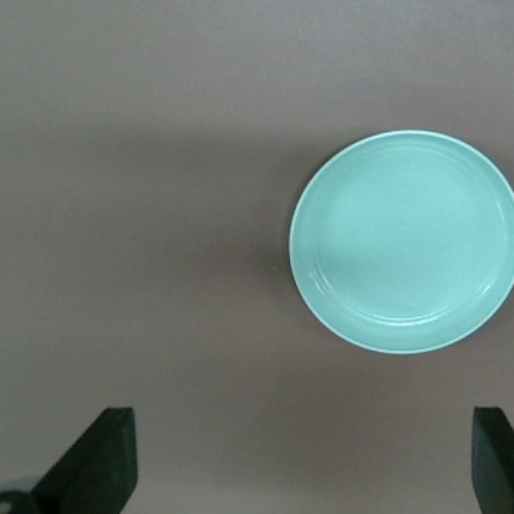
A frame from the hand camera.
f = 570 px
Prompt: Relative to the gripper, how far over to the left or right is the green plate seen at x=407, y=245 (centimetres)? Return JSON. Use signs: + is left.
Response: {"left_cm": -7}

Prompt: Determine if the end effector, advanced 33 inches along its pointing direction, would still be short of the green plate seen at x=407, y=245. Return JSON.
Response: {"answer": false}

